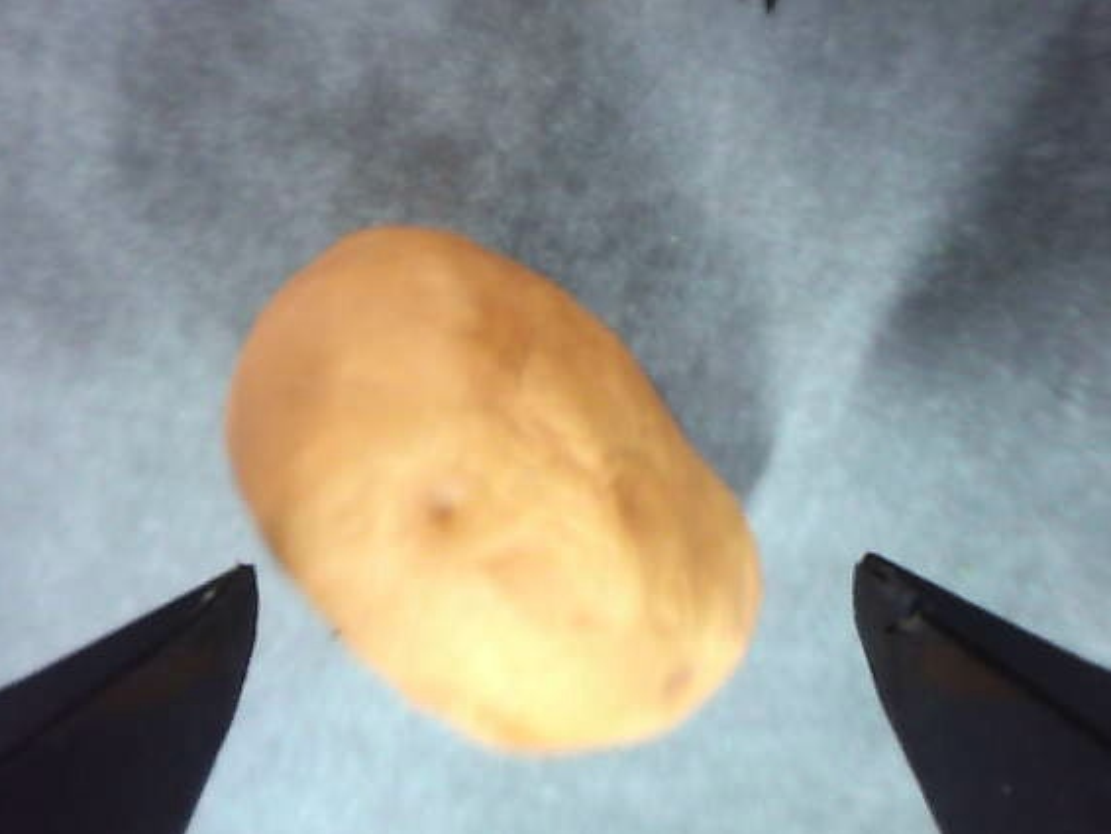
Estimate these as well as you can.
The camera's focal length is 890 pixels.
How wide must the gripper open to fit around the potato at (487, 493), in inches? Approx. 2.3 inches.
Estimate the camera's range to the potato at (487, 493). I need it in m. Approx. 0.113 meters.
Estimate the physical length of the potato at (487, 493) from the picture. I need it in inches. Approx. 3.4 inches.
